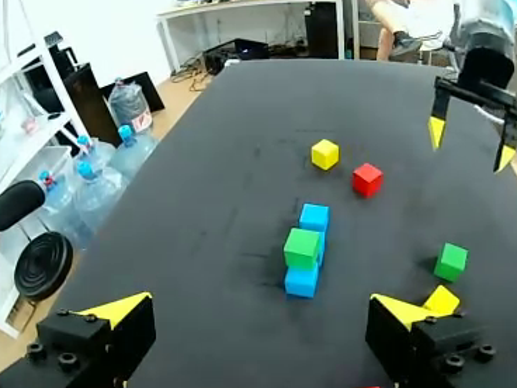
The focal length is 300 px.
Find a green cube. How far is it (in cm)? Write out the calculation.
Location: (304, 243)
Endpoints: (298, 269), (305, 230)
Apparent size = √((305 - 298)² + (269 - 230)²) = 40 px
Actual size ≈ 4.1 cm
Distance = focal length · actual size / apparent size = 300 · 4.1 / 40 = 30.8 cm
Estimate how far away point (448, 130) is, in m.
0.48
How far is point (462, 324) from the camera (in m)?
0.06
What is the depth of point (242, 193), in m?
0.44
